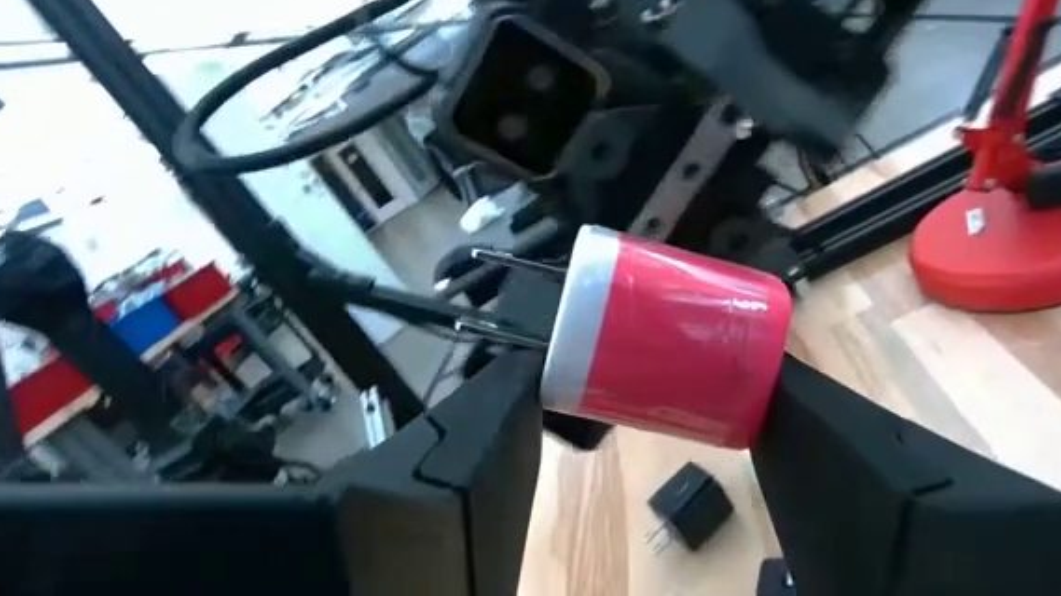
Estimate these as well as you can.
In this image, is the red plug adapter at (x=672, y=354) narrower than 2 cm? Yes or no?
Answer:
no
